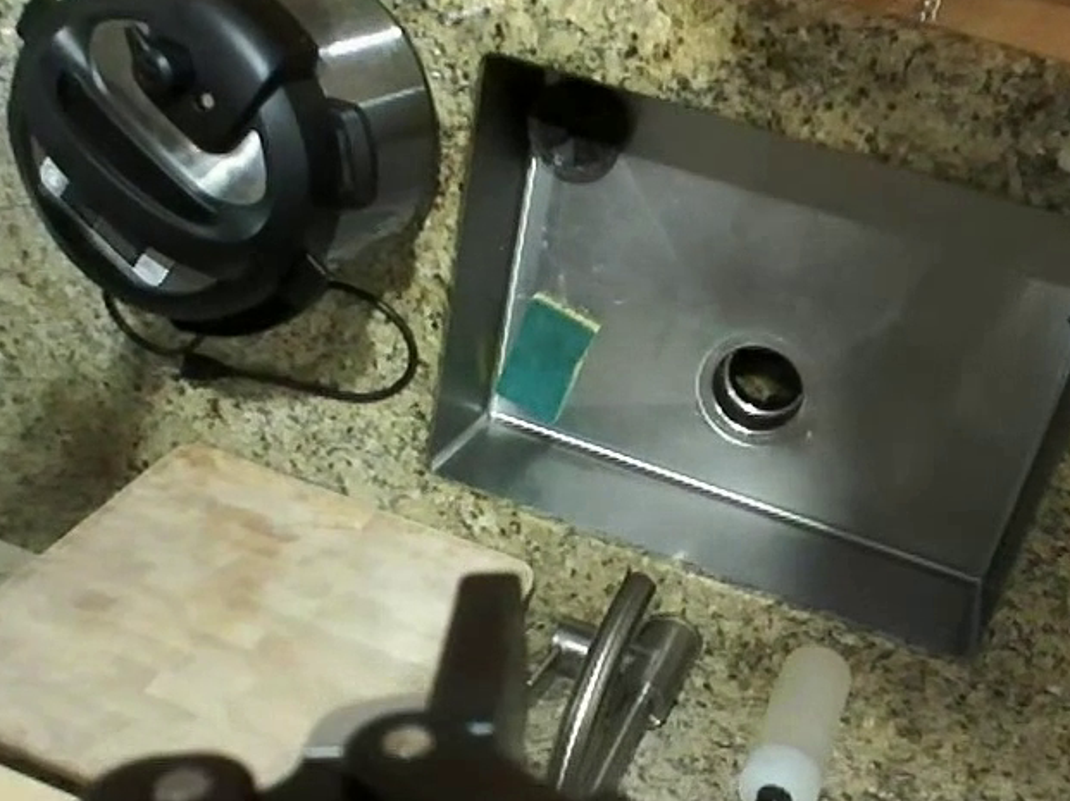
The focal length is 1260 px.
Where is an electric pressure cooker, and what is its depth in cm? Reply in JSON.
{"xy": [217, 138], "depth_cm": 79.0}
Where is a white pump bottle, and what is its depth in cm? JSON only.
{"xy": [803, 715], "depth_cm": 103.1}
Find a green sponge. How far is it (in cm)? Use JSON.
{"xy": [550, 359], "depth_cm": 122.0}
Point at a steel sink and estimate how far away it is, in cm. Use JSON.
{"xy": [939, 359], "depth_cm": 110.9}
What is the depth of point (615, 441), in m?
1.237
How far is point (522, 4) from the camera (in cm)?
93.7
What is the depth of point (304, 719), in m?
0.952
